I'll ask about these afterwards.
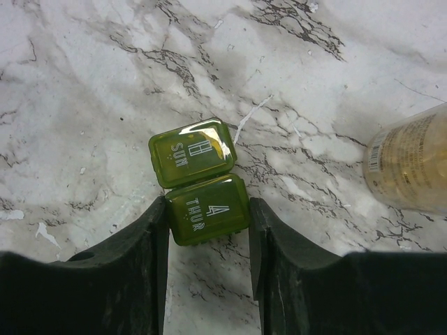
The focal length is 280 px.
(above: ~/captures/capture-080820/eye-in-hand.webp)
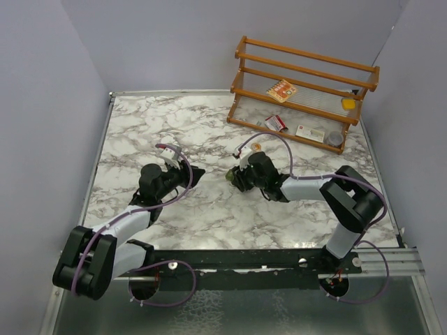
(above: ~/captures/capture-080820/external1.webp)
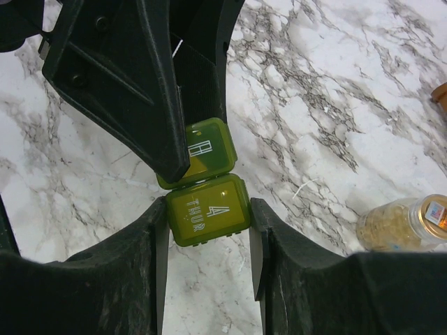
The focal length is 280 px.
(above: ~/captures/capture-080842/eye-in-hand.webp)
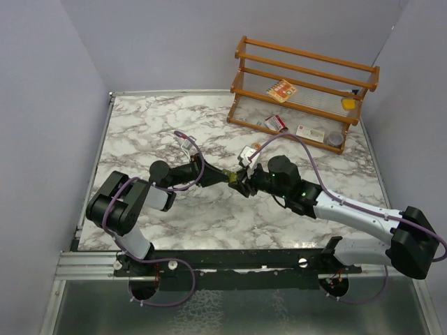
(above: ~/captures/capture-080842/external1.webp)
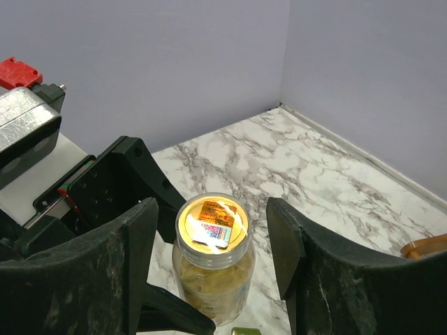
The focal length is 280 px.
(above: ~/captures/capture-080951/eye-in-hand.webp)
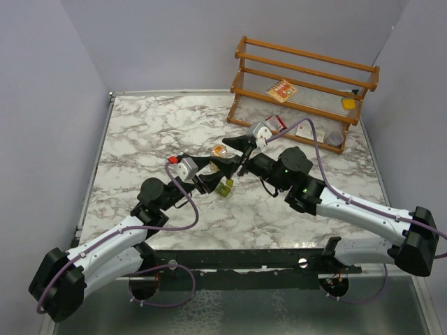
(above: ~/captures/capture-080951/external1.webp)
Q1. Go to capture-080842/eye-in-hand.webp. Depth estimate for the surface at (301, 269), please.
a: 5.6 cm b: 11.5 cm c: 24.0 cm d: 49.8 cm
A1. a

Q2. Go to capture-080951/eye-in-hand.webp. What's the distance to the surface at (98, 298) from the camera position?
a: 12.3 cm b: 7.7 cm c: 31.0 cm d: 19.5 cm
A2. b

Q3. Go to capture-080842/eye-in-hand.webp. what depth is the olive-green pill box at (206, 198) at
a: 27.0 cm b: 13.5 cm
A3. b

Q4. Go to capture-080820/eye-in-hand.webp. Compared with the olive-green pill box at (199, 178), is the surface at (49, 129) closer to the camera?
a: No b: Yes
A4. a

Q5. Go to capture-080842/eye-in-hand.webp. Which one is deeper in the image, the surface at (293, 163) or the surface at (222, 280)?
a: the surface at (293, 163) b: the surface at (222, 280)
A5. a

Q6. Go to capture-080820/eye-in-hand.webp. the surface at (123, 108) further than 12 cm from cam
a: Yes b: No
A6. a

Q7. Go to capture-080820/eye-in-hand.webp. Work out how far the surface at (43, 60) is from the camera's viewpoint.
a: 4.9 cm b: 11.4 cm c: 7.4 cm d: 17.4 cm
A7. d

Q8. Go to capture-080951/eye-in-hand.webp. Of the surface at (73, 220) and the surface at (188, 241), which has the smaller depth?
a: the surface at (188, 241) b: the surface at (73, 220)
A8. a

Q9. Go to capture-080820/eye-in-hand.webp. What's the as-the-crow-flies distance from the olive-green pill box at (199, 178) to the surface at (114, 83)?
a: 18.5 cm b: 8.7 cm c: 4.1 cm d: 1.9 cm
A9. b

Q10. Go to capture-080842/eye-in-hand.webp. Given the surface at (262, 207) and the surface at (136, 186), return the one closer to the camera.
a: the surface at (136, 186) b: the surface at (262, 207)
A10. b

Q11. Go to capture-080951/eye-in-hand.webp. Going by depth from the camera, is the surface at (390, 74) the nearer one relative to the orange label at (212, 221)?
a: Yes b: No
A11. b

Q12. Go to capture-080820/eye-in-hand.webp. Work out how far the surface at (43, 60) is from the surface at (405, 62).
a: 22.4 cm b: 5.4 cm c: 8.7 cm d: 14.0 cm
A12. a

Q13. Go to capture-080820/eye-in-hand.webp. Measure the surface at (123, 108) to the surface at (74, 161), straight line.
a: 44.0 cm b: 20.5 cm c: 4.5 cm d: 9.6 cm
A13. c

